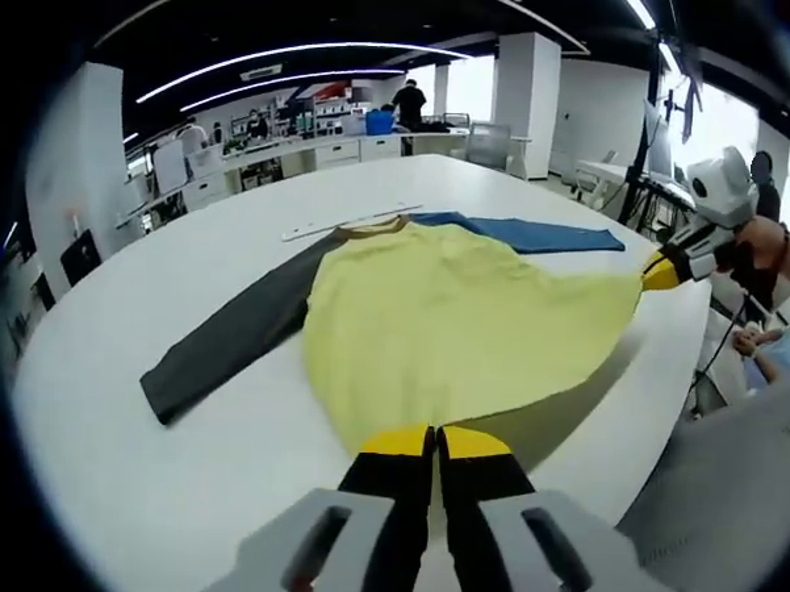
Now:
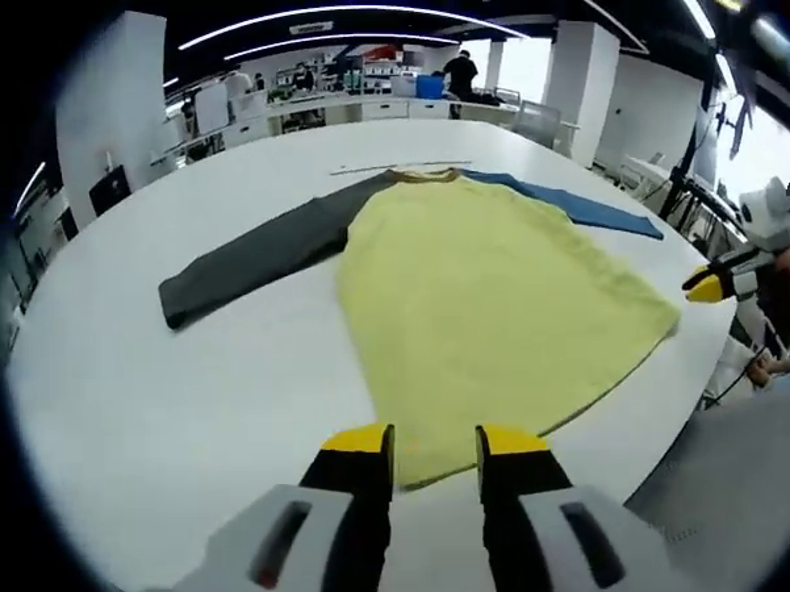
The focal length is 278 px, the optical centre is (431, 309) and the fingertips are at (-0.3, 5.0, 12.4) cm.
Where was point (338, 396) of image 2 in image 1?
[316, 458]
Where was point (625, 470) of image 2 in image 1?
[610, 495]
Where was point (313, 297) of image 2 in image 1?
[284, 375]
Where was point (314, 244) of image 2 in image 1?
[279, 320]
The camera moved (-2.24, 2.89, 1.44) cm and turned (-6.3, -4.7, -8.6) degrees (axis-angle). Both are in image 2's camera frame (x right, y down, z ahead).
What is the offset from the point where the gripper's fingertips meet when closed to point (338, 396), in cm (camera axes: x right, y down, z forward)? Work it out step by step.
Match in image 1: (316, 458)
Lens distortion: too large to triangulate
Depth by eye ≈ 17.2 cm
Right of the camera ≈ -6.2 cm
Down from the camera ≈ 5.8 cm
From the fingertips = (right, down, depth) − fingertips = (-6.2, 5.8, 17.2) − (-0.3, 5.0, 12.4) = (-5.9, 0.8, 4.8) cm
If I closed now, would that point be between the fingertips? no
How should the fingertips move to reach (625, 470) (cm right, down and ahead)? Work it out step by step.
Match in image 1: (610, 495)
Lens distortion: too large to triangulate
Depth by eye ≈ 13.9 cm
Right of the camera ≈ 14.0 cm
Down from the camera ≈ 11.7 cm
From the fingertips = (right, down, depth) − fingertips = (14.0, 11.7, 13.9) − (-0.3, 5.0, 12.4) = (14.3, 6.7, 1.5) cm
If I closed now, would that point be between the fingertips? no
